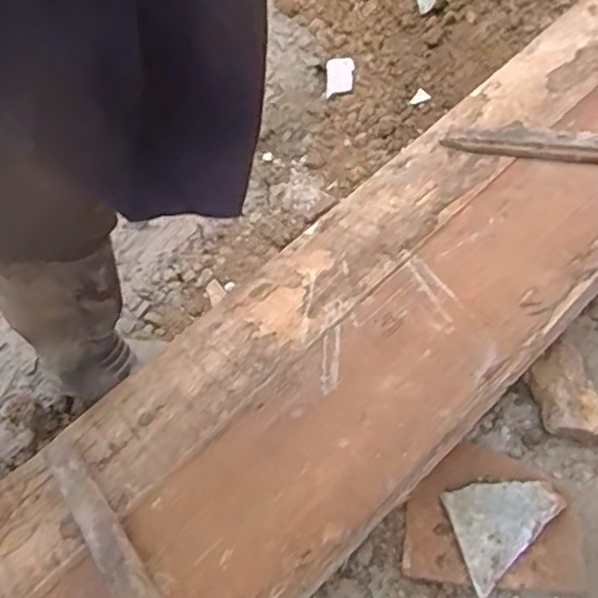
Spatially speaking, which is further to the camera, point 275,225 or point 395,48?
point 395,48

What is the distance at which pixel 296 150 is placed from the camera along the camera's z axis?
46.91 inches

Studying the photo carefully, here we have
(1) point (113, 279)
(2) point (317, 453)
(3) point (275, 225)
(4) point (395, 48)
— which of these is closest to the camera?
(2) point (317, 453)

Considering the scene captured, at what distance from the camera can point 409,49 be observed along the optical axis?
3.940 feet

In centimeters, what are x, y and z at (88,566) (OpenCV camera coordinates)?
(-19.3, 24.5, 59.5)

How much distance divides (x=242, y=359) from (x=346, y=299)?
0.436 feet

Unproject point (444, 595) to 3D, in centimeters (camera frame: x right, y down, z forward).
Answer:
(12.3, 25.1, 54.7)

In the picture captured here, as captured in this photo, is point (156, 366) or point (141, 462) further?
point (156, 366)

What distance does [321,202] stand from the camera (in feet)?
3.670

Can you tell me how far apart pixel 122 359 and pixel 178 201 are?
0.635 meters

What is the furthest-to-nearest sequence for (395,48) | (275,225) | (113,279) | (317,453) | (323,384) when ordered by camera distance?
(395,48), (275,225), (113,279), (323,384), (317,453)

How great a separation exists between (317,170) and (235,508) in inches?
28.71

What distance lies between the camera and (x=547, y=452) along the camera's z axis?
0.597m

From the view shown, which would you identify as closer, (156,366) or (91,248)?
(91,248)

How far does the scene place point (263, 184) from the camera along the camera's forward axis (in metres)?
1.128

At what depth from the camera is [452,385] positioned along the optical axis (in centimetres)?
56.4

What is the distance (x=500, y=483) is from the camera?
56.7 centimetres

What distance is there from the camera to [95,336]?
760 mm

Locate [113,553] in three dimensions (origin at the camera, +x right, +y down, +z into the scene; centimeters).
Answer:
(-16.1, 22.1, 56.4)

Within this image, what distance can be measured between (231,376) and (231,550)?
0.204 m

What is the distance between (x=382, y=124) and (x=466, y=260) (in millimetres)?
573

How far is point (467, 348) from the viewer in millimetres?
588

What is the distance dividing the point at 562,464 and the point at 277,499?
0.860 ft
